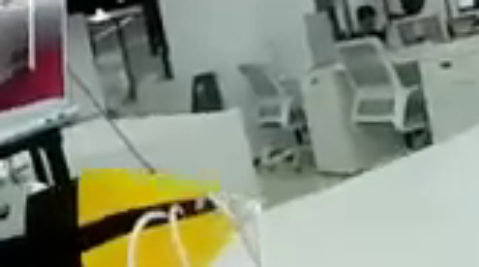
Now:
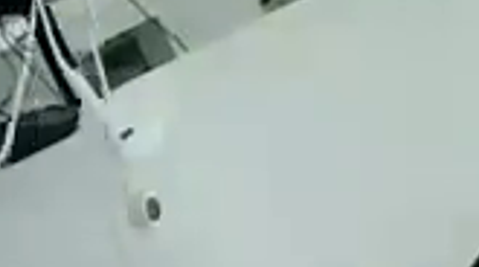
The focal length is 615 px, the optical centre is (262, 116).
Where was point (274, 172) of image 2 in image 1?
out of view
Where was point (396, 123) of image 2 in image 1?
out of view
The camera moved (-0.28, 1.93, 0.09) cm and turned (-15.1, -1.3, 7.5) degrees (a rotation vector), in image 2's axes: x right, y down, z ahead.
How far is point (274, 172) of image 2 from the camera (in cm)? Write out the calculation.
Same point in image 1: out of view, so can't triangulate
Estimated depth ≈ 43.6 cm
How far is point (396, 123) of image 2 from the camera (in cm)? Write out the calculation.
Same point in image 1: out of view, so can't triangulate
Estimated depth ≈ 43.8 cm
